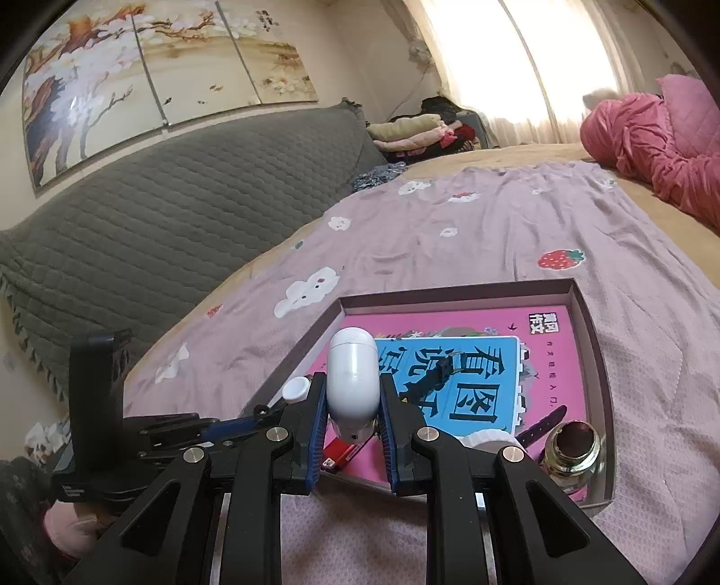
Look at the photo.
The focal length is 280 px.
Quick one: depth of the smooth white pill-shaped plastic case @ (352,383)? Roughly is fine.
Roughly 4 inches from the viewpoint.
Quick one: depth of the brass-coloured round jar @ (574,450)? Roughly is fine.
Roughly 4 inches from the viewpoint.
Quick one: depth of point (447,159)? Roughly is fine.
Roughly 53 inches from the viewpoint.
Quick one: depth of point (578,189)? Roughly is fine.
Roughly 17 inches from the viewpoint.
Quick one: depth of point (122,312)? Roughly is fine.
Roughly 21 inches from the viewpoint.
